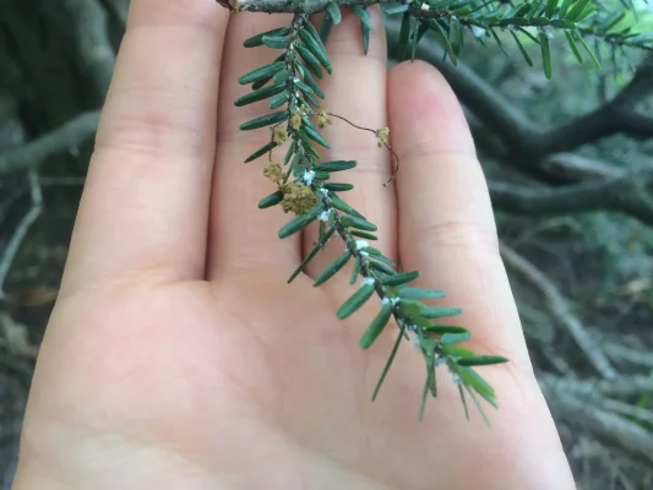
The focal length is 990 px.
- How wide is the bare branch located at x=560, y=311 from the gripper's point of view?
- 1.7 cm.
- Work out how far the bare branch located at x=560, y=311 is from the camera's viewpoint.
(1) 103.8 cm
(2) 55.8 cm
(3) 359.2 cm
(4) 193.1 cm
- (1)
